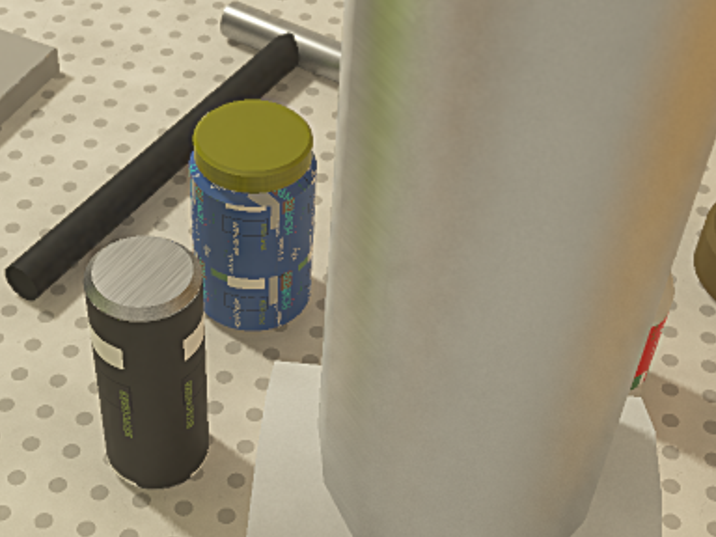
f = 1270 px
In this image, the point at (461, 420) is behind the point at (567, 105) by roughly 67 mm.
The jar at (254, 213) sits 646 mm from the camera.
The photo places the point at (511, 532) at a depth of 332 mm.
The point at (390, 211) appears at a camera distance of 265 mm.
